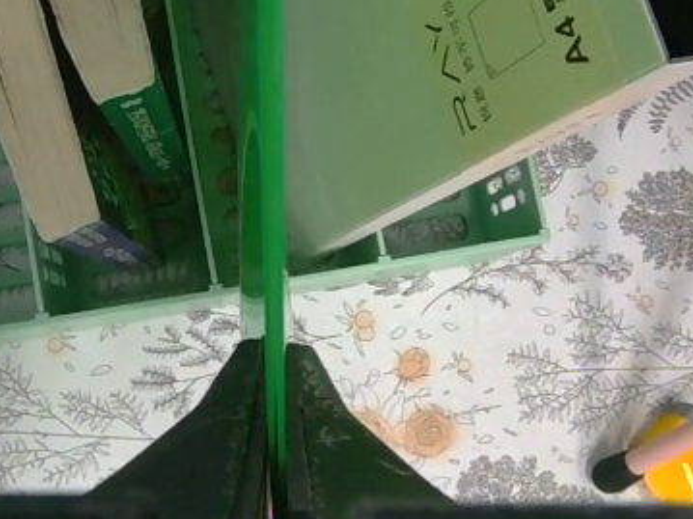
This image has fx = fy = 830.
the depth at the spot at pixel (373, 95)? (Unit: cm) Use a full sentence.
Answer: Along the camera's viewing axis, the spot at pixel (373, 95) is 29.9 centimeters out.
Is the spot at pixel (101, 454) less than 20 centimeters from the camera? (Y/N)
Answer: N.
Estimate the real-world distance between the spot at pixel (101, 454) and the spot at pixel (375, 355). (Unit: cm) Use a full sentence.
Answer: The distance of the spot at pixel (101, 454) from the spot at pixel (375, 355) is about 16.3 centimeters.
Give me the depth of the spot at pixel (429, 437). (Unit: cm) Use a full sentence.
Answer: The distance from the camera to the spot at pixel (429, 437) is 48.0 centimeters.
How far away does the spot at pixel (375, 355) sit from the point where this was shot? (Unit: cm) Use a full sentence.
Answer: Measured from the camera, the spot at pixel (375, 355) is 48.0 centimeters away.
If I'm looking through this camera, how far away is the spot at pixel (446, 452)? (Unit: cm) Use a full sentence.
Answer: Looking through the camera, the spot at pixel (446, 452) is about 48.0 centimeters away.
